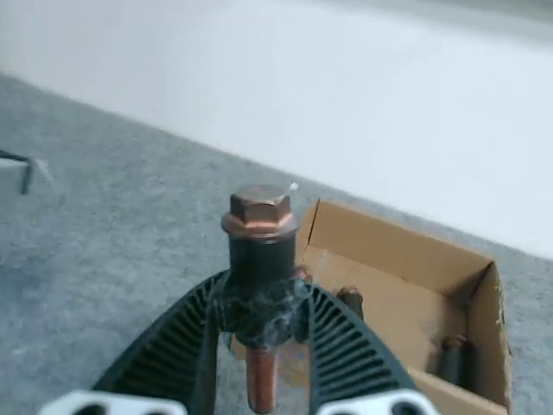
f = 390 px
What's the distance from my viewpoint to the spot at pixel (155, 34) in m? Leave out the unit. 0.503
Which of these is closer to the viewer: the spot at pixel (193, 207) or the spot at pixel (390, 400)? spot at pixel (390, 400)
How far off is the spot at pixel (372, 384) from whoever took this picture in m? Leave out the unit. 0.082
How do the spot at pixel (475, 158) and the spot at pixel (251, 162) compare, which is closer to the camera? spot at pixel (475, 158)
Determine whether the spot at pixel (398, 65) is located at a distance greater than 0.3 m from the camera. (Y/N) Y
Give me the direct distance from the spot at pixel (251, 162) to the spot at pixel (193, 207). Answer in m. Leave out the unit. 0.143
